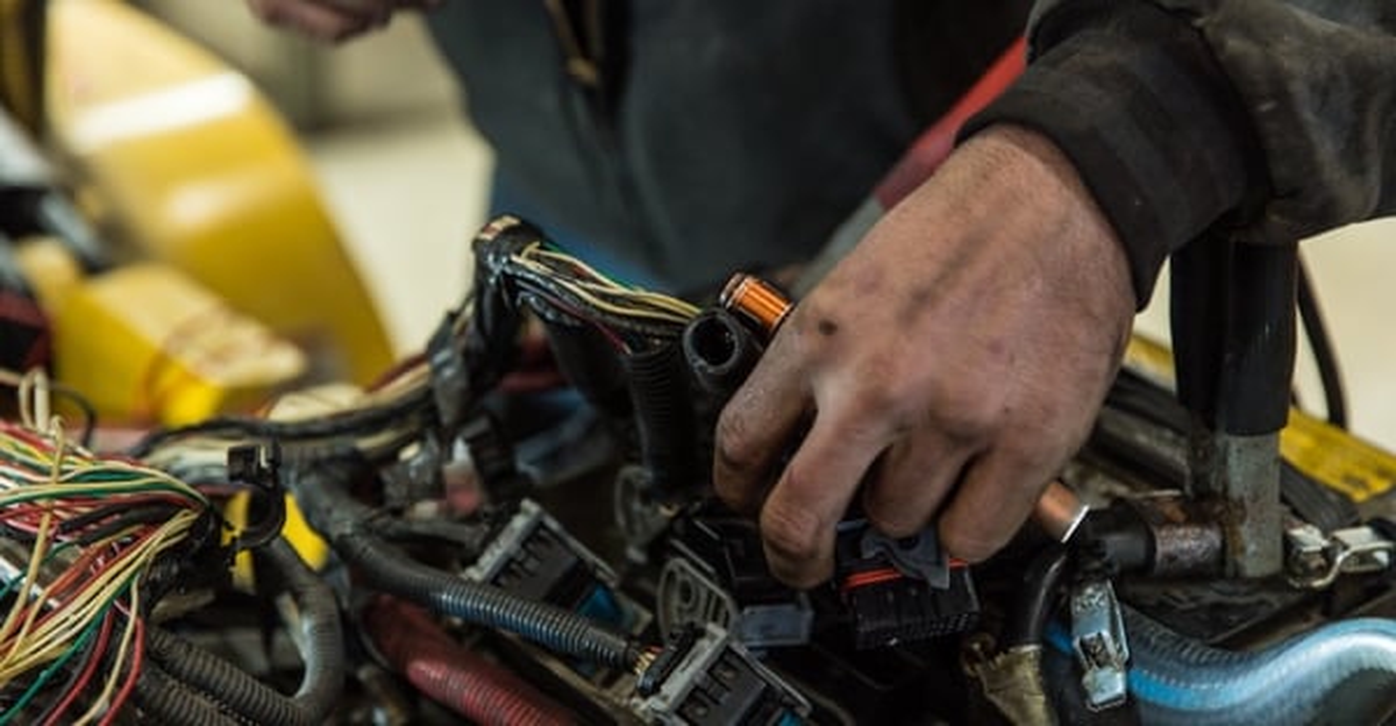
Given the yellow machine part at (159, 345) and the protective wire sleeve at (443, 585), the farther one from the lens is the yellow machine part.
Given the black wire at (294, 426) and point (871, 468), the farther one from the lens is the black wire at (294, 426).
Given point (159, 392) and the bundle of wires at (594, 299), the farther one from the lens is point (159, 392).
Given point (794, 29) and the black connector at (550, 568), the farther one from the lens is point (794, 29).
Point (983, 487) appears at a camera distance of 73.6 centimetres.
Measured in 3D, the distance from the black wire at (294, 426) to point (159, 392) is 20.3 centimetres.
